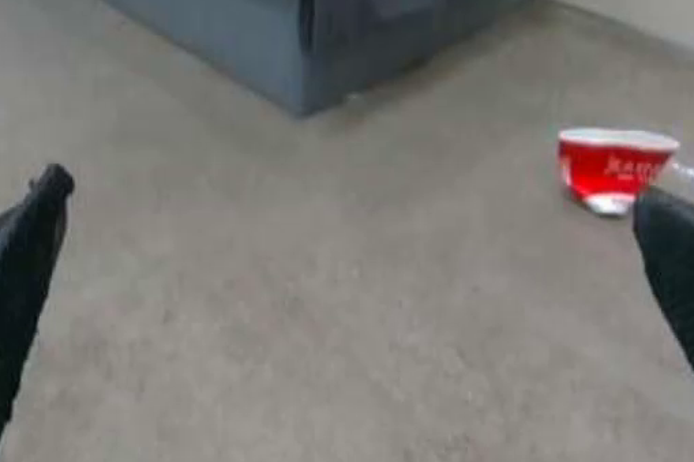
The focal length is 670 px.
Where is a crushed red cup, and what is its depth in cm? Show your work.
Pixel: (608, 165)
Edge pixels: (561, 169), (656, 175)
Apparent size = √((656 − 561)² + (175 − 169)²) = 95 px
Actual size ≈ 12.6 cm
Depth = focal length × actual size / apparent size = 670 × 12.6 / 95 = 88.9 cm
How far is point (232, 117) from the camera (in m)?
1.113
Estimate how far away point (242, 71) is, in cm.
117.8
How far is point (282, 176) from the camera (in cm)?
99.4
